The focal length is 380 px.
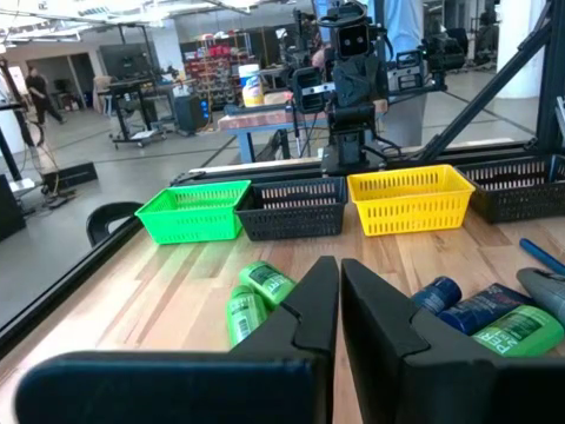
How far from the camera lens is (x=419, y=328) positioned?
6.5 centimetres

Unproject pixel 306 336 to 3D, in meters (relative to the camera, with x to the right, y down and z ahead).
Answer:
(0.004, 0.021, 0.063)

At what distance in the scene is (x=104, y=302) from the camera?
467 millimetres

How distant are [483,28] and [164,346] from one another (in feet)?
15.799

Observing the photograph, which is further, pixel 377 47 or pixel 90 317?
pixel 377 47

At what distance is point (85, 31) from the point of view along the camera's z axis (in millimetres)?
4812

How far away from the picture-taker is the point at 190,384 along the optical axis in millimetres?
35

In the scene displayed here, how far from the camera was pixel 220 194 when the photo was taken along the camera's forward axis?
64.7 cm

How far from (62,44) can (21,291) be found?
11.979ft

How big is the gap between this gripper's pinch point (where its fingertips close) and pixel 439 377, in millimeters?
62

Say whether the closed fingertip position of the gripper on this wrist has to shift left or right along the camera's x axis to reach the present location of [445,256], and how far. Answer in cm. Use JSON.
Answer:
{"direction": "right", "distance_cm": 17.7}

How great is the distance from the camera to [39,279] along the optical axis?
254.8 centimetres

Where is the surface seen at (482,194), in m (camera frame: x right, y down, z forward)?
(0.258, -0.022, 0.478)

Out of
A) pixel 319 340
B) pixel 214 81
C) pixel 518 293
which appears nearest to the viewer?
pixel 319 340

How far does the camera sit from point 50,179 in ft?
14.133

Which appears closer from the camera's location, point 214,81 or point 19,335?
point 19,335

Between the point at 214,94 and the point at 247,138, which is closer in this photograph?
the point at 247,138

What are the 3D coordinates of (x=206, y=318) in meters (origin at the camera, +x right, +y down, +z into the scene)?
(-0.079, 0.112, 0.405)

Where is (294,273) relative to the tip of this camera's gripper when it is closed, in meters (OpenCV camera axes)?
(-0.001, 0.054, 0.351)

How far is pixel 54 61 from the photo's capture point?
15.788ft

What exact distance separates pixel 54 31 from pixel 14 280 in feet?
11.301

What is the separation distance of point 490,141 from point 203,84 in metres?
4.589

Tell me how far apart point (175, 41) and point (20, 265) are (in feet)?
10.497

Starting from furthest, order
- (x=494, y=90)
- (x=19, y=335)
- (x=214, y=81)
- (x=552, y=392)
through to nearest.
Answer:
(x=214, y=81) > (x=494, y=90) > (x=19, y=335) > (x=552, y=392)

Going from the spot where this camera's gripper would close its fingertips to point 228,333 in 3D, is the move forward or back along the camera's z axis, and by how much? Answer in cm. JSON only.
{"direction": "forward", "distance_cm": 24.3}

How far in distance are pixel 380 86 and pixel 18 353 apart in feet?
1.785

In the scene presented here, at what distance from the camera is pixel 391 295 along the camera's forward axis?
0.079m
